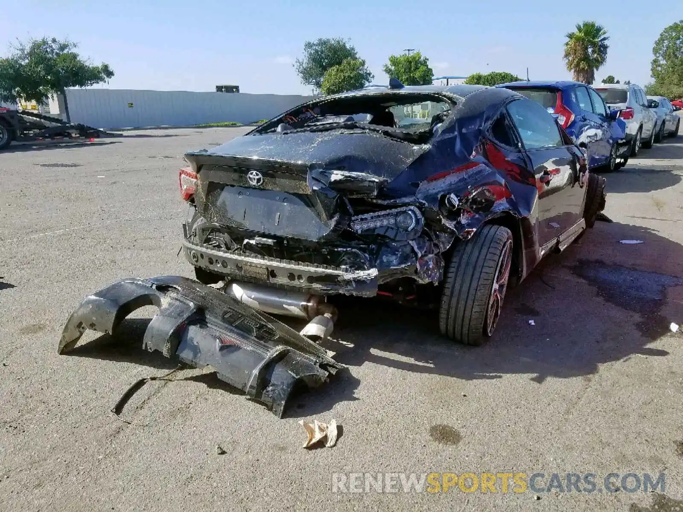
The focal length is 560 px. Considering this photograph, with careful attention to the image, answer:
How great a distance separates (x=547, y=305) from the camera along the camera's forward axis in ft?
14.3

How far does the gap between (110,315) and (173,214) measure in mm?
4394

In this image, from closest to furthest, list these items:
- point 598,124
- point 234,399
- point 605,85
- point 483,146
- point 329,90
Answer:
point 234,399, point 483,146, point 598,124, point 605,85, point 329,90

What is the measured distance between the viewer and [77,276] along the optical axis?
4859mm

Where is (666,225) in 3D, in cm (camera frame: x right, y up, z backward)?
(405, 38, -692)

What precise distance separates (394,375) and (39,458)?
1.83m

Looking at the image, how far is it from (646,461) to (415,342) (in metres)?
1.49

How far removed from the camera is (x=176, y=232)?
21.1ft

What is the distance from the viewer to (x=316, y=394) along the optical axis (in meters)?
3.01

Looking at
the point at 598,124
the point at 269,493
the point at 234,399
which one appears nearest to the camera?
the point at 269,493

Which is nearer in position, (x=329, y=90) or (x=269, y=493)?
(x=269, y=493)

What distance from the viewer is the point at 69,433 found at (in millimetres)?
2648

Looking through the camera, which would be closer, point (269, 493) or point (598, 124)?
point (269, 493)

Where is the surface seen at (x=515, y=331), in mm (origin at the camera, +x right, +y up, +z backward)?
(1205, -525, -3852)

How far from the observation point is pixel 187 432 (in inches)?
105

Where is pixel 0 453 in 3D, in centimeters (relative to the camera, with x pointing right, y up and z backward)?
(-153, -89, -250)

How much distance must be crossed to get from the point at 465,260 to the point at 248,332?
1.34 m

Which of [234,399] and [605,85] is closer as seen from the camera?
[234,399]

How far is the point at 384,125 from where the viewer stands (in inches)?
169

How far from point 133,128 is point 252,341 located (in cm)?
3838

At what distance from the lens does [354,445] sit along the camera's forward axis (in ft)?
8.49

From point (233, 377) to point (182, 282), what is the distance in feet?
2.76

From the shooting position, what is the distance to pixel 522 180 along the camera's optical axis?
12.5 feet
